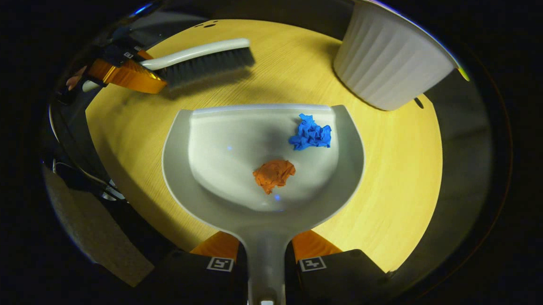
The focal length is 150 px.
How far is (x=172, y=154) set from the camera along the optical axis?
5.75 inches

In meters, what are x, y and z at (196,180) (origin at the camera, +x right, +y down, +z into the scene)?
(-0.092, 0.039, 0.165)

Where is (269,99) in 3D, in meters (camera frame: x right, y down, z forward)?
(-0.003, -0.100, 0.238)

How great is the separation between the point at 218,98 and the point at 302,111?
15.0 centimetres

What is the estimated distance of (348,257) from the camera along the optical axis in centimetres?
6.1

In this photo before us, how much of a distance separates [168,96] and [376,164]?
41.5cm

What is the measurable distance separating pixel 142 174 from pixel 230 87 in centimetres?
23.4

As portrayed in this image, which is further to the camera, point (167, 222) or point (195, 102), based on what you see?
point (195, 102)

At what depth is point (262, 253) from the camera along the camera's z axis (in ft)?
0.270

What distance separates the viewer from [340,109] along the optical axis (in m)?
0.174

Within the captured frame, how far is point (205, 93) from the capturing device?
239 millimetres

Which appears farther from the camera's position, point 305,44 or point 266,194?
point 305,44

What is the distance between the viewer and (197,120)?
182 millimetres

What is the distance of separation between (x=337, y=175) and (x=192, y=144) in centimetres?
18.7

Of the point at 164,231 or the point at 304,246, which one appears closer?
the point at 304,246

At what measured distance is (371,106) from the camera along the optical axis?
245mm

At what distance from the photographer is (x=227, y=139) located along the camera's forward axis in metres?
0.181

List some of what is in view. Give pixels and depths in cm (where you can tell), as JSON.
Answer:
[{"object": "blue paper wad", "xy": [310, 133], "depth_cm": 17.3}, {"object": "orange paper wad", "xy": [274, 174], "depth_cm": 16.9}, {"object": "grey dustpan", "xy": [227, 208]}, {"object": "white ribbed garbage bin", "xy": [387, 67]}]
